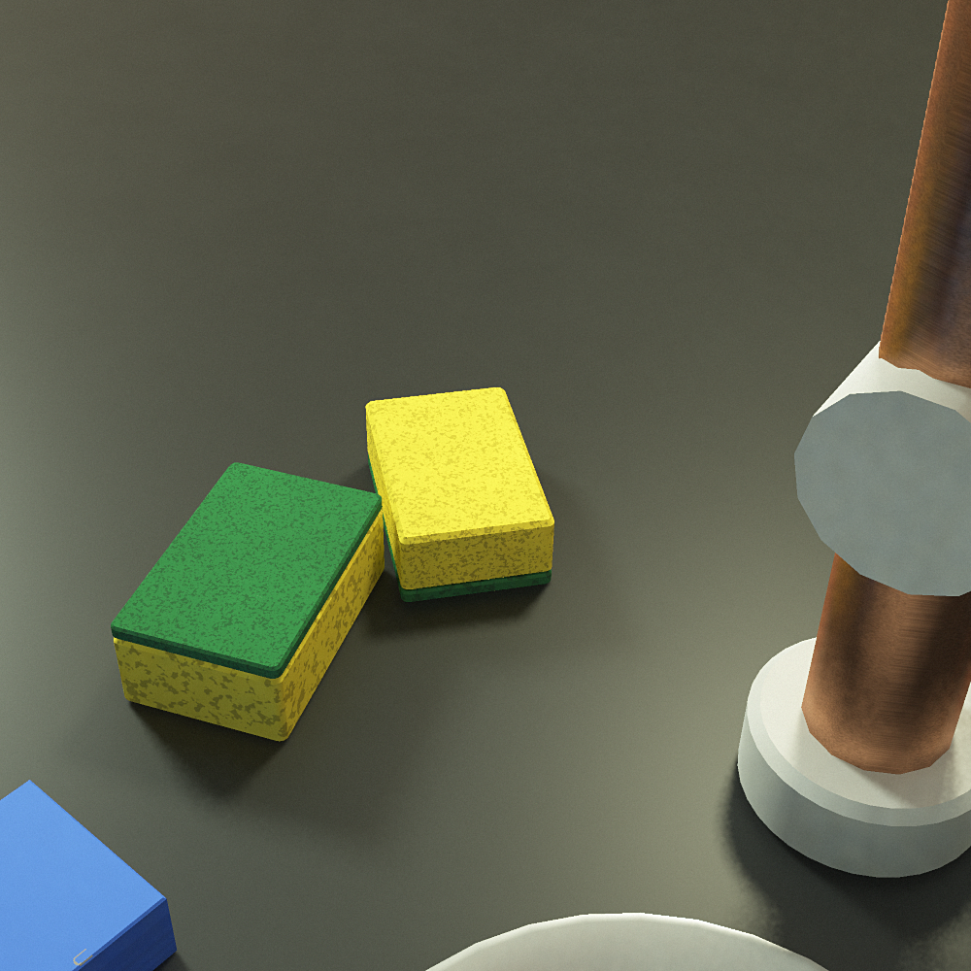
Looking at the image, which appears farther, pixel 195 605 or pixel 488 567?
pixel 488 567

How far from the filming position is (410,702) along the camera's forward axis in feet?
1.83

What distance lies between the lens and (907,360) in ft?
1.32

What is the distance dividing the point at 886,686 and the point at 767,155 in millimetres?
523

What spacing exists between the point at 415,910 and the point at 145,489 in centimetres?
25.0

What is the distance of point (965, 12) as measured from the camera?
1.139 ft

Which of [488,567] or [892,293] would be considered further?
[488,567]

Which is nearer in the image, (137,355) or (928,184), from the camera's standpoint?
(928,184)

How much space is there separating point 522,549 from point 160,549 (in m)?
0.15

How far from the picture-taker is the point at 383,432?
63.2 centimetres

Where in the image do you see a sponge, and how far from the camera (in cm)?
(251, 600), 54.2 cm

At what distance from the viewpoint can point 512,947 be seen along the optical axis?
455 millimetres

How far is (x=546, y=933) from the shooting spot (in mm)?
458

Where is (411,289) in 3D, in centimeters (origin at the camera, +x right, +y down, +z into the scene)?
(-3.9, -10.4, 78.6)

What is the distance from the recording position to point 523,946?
455 mm

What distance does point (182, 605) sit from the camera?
0.54m

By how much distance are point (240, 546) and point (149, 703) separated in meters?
0.07

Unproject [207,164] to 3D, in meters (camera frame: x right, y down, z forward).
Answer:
(-0.168, -0.193, 0.893)
